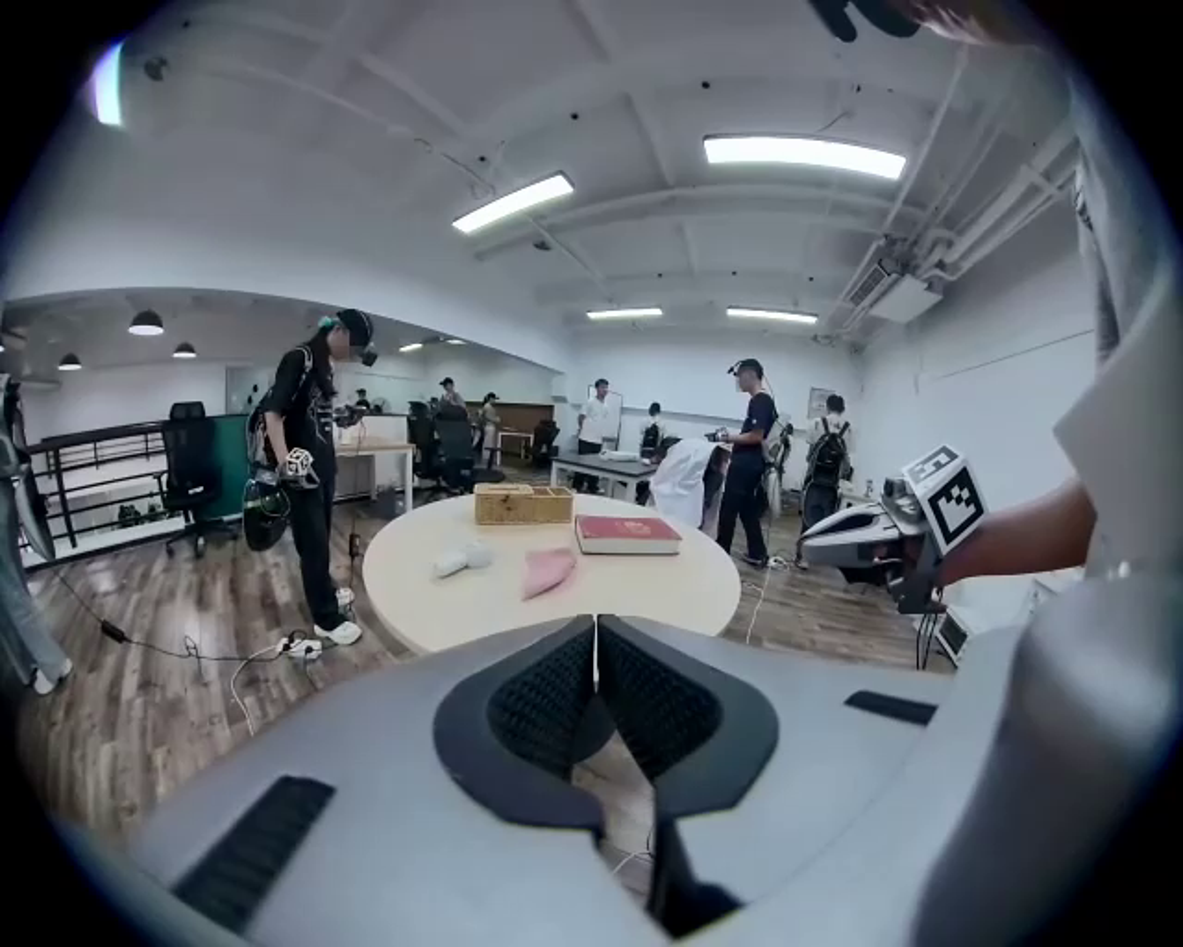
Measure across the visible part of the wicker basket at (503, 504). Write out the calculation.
Real size ≈ 30.2 cm
Opposite edges: (475, 504), (572, 504)
Apparent size = 572 − 475 = 97 px
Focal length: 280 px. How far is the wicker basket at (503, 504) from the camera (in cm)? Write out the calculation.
Depth = focal length × real size / apparent size = 280 × 30.2 / 97 = 87.2 cm
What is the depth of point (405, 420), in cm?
303.2
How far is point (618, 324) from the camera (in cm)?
514.4
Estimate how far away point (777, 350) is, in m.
4.04
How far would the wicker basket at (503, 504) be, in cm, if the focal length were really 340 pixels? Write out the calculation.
Depth = focal length × real size / apparent size = 340 × 30.2 / 97 = 105.9 cm
